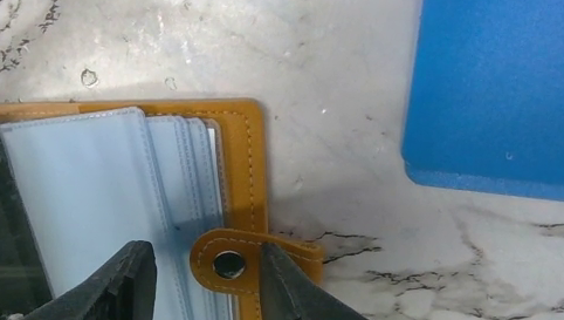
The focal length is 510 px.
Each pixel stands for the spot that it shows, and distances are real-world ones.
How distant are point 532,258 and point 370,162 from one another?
0.159ft

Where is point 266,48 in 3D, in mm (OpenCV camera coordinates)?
(-5, -30, 140)

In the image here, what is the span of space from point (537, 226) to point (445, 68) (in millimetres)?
47

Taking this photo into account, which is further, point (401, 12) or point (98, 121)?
point (98, 121)

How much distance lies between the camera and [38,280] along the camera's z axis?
0.167 meters

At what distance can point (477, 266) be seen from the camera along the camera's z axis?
0.468 ft

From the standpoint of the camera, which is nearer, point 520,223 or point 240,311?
point 520,223

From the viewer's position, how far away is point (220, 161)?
14.9 cm

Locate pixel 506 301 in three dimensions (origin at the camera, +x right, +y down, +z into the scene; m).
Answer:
(0.061, 0.039, 0.143)

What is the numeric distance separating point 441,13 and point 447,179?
41 mm

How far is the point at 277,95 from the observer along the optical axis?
143 mm

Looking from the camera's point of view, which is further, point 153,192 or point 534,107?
point 153,192

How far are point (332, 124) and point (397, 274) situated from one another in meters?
0.047

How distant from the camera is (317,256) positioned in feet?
0.494

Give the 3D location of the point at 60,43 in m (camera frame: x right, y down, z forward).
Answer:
(-0.070, -0.037, 0.155)

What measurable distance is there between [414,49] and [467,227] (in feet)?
0.161

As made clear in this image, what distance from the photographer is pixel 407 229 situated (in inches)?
5.69

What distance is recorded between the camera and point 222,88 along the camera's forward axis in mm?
146

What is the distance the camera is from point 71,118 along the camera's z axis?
153 millimetres

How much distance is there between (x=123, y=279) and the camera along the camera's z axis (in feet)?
0.350
